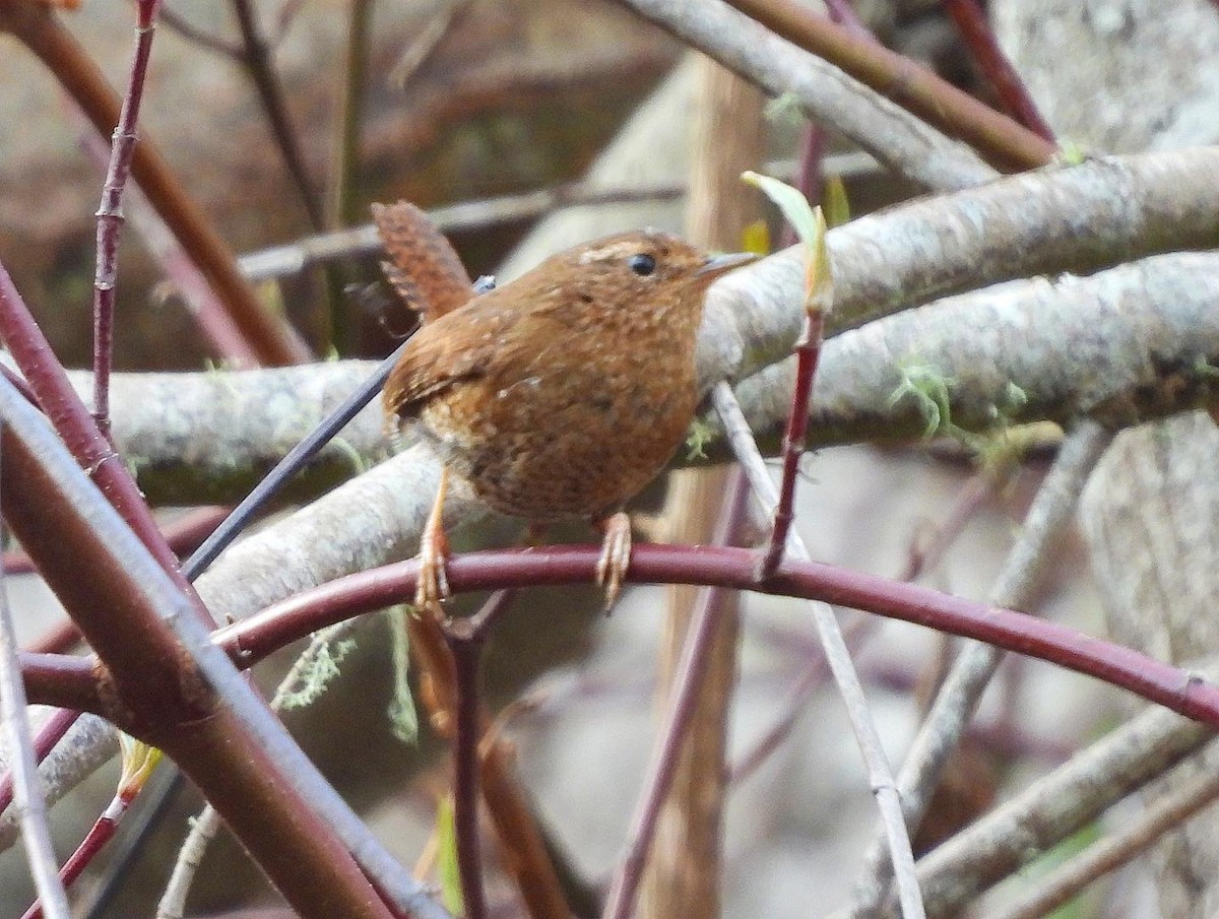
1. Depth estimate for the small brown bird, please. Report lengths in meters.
0.427 m.
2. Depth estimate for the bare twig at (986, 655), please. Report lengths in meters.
0.483 m.
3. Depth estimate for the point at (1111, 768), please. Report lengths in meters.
0.533 m.
